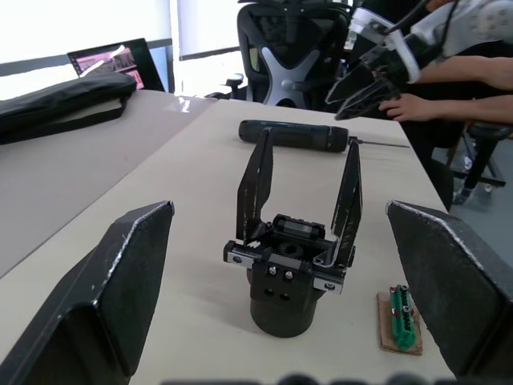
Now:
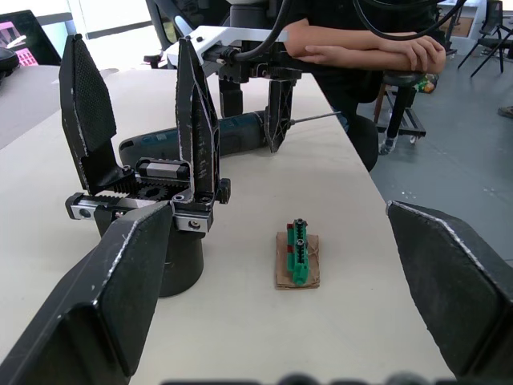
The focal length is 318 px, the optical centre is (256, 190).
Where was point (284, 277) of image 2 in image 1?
[389, 340]
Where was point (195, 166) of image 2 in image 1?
[341, 240]
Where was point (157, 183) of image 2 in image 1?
[293, 240]
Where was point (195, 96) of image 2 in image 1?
[356, 188]
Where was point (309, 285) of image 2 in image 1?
[411, 351]
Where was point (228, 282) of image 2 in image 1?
[337, 334]
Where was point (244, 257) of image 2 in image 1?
[349, 312]
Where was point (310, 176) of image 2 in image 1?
hidden
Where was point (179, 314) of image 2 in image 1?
[296, 356]
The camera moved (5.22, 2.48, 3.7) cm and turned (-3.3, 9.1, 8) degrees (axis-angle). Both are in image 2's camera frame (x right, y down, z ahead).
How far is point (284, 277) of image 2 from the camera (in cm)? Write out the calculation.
In image 1: (389, 340)
Lens distortion: small
With the camera's turn undone = (389, 340) rotated by (3.3, -9.1, -8) degrees = (347, 296)
Disparity in x = 347 - 284 = 63 px
Pixels from centre = 347 - 256 = 91 px
Depth = (focal length · move right - pixels from centre · move ahead) / disparity = (318 · 5.22 - 91 · 3.7) / 63 = (1659.96 - 336.7) / 63 = 1323.26 / 63 = 21.0 cm
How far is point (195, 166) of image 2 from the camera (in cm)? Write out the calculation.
In image 1: (341, 240)
Lens distortion: small
With the camera's turn undone = (341, 240) rotated by (3.3, -9.1, -8) degrees = (293, 212)
Disparity in x = 293 - 195 = 98 px
Pixels from centre = 293 - 256 = 37 px
Depth = (focal length · move right - pixels from centre · move ahead) / disparity = (318 · 5.22 - 37 · 3.7) / 98 = (1659.96 - 136.9) / 98 = 1523.06 / 98 = 15.5 cm
